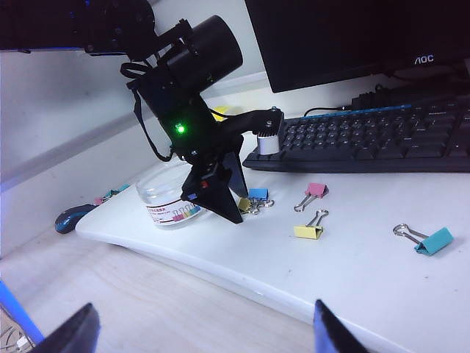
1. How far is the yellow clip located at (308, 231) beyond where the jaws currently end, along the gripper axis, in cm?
20.0 cm
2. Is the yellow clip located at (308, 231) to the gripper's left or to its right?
right
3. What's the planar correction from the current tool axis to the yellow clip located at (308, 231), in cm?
7.6 cm right, 14.4 cm down
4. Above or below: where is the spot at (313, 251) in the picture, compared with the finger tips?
above
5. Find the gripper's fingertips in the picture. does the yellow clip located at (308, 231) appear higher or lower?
higher
